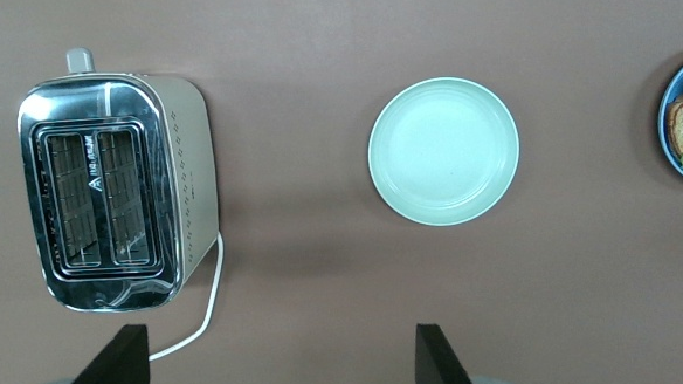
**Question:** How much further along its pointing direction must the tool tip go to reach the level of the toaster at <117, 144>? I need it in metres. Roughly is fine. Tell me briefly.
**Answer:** Looking down the gripper's axis, the fingertips are behind the toaster at <117, 144> by 0.31 metres.

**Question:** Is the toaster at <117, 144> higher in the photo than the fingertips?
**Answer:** Yes.

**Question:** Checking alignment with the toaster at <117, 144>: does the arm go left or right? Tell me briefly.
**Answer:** Relative to my fingers, the toaster at <117, 144> is on my left.

